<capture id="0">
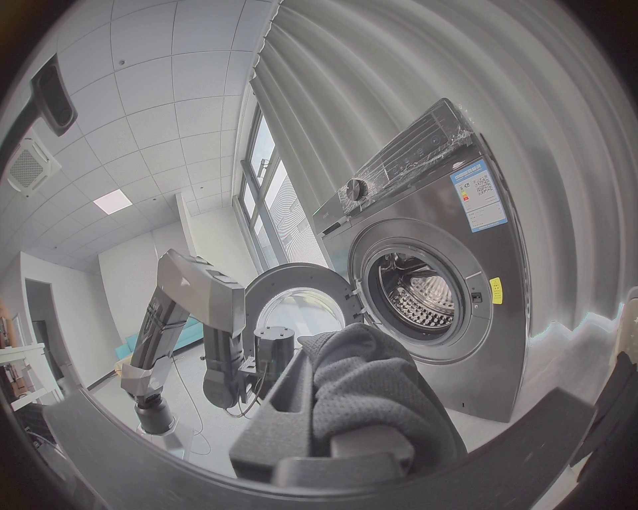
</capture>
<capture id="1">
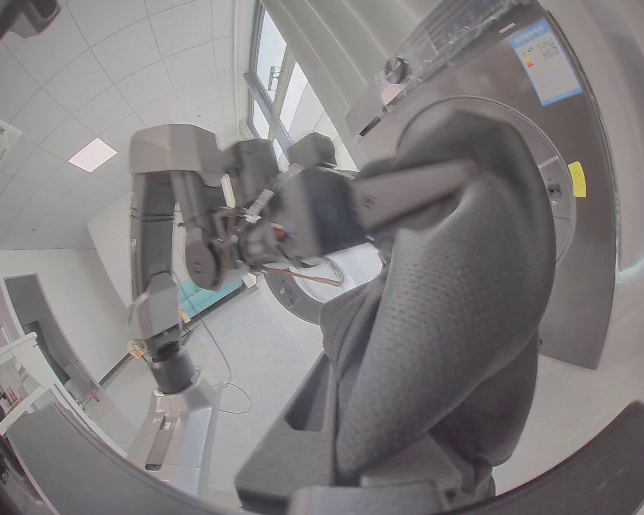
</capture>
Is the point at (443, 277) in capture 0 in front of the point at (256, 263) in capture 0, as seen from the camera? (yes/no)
Yes
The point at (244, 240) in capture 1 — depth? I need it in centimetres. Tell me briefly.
About 19.5 cm from the camera.
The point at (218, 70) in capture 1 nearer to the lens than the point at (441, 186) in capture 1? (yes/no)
No
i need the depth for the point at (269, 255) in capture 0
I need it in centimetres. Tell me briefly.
Approximately 355.5 cm.
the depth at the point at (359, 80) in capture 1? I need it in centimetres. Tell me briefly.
84.8 cm or so.
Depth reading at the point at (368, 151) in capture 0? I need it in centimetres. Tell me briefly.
About 82.2 cm.
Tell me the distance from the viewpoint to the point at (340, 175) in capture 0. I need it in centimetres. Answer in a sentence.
It's roughly 100.2 cm from the lens.
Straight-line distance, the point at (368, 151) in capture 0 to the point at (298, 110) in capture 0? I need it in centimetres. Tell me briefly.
About 68.9 cm apart.
